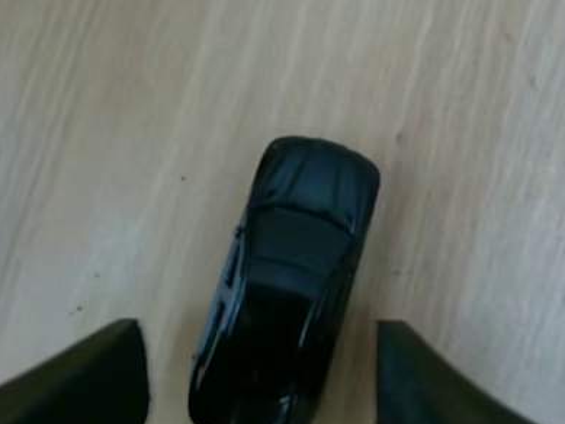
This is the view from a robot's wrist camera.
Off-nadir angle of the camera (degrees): 7
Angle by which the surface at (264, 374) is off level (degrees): 10
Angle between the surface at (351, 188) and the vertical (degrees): 72
